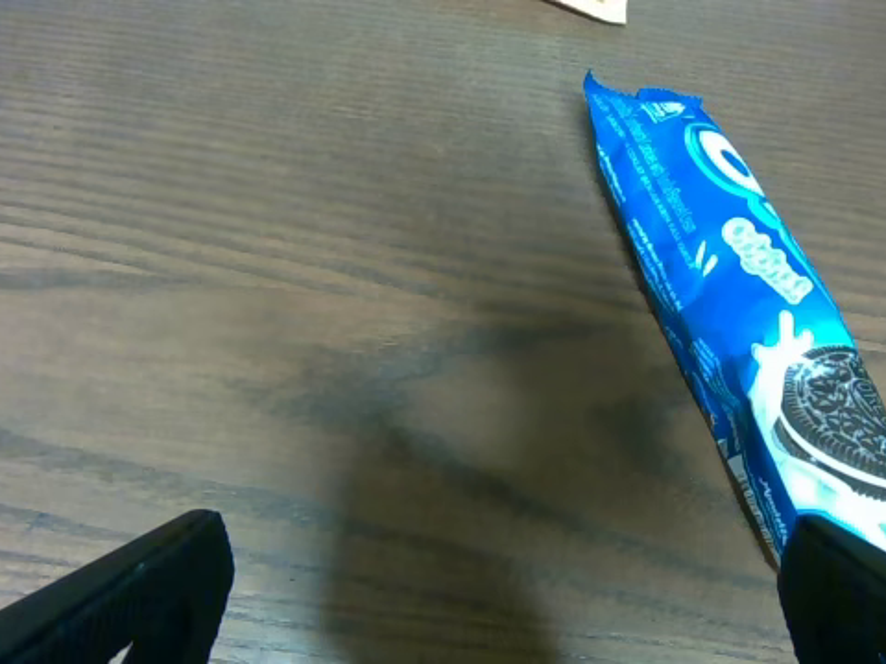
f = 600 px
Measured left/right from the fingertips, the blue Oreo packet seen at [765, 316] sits 7.5 cm right.
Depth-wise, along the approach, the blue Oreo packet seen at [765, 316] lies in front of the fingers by 8.4 cm.
